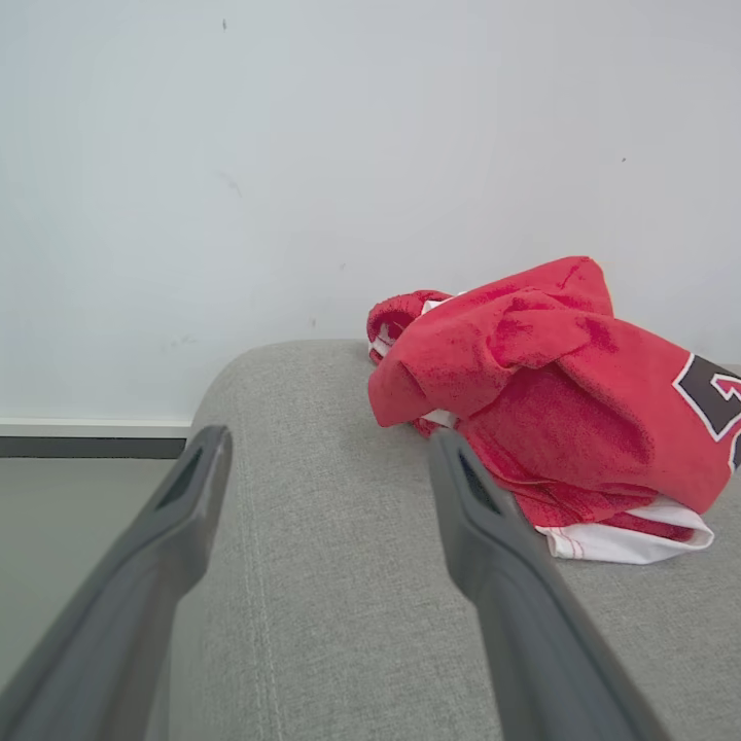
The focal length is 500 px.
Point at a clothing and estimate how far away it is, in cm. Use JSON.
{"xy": [611, 425], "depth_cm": 25.4}
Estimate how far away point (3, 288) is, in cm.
61.7
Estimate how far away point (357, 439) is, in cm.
34.4
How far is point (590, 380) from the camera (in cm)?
24.4
